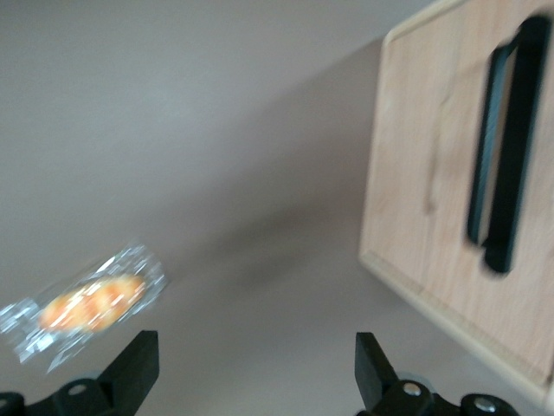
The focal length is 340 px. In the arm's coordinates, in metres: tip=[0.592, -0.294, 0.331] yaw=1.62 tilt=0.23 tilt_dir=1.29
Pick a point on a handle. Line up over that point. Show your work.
Handle: pixel (518, 61)
Spot straight below the gripper: (220, 198)
Offset right in the image ≈ 0.223 m
Offset up in the image ≈ 0.139 m
Image right, in the arm's axes = (cos(yaw), sin(yaw)) = (cos(1.62), sin(1.62)) = (-0.049, 0.999)
Image up, in the arm's axes = (-sin(yaw), cos(yaw)) = (-0.999, -0.049)
Move = offset right * image right + offset up * image up = 0.223 * (-0.049, 0.999) + 0.139 * (-0.999, -0.049) = (-0.150, 0.216) m
Target = tip + move = (0.592, -0.294) + (-0.150, 0.216) = (0.442, -0.078) m
Length of the move = sqrt((-0.150)^2 + 0.216^2) = 0.263 m
Already lined up (within 0.02 m)? 0.263 >= 0.02, so no
